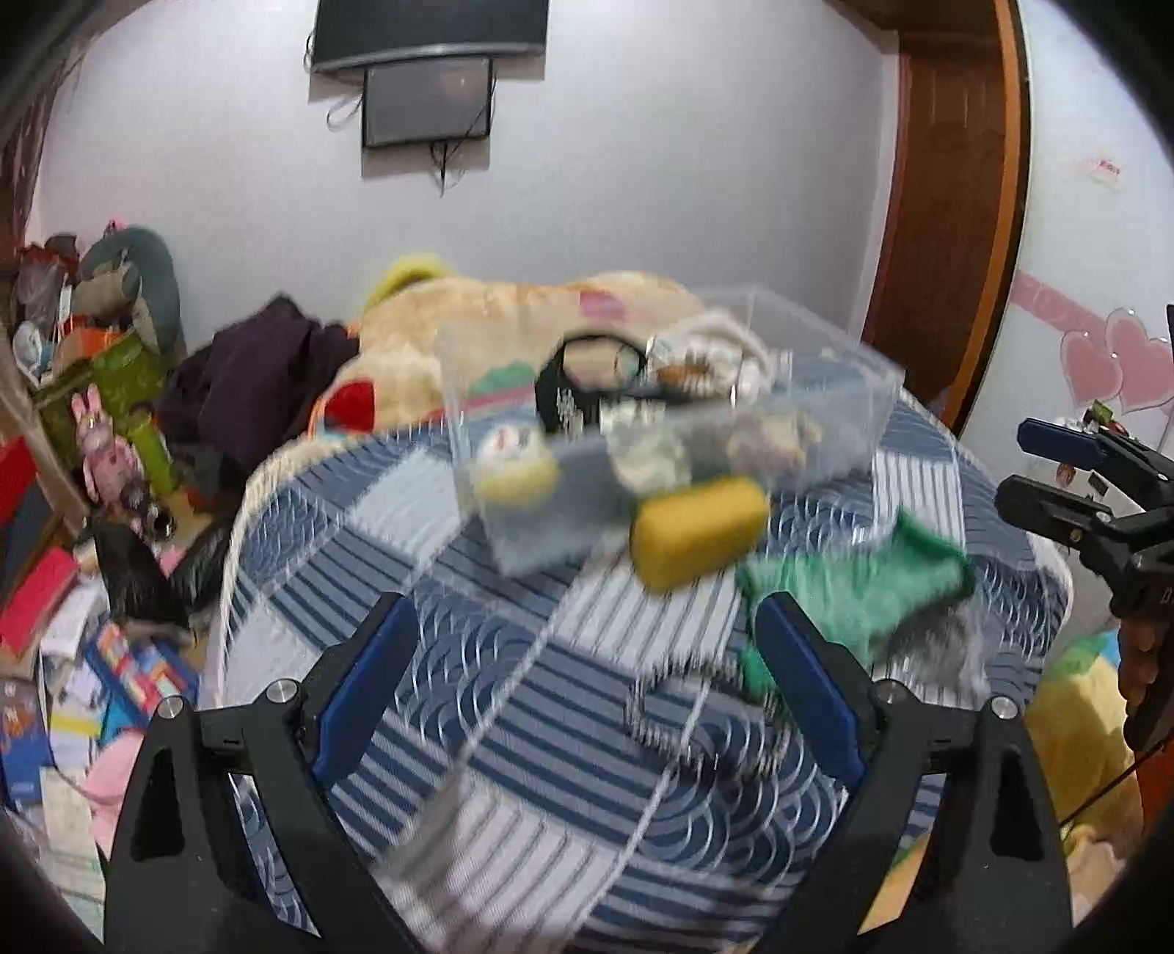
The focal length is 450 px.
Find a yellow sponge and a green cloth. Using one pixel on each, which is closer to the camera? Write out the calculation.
Yellow sponge: pixel (695, 529), depth ~ 19.3 cm
Green cloth: pixel (860, 585), depth ~ 16.1 cm
Compare the depths: 16.1 < 19.3
Closer: green cloth
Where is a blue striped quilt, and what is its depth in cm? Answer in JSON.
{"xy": [557, 734], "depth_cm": 15.8}
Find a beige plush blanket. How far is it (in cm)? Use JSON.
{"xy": [512, 323], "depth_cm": 29.0}
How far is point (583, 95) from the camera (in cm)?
110.7
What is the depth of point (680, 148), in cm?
131.1
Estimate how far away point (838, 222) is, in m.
1.673
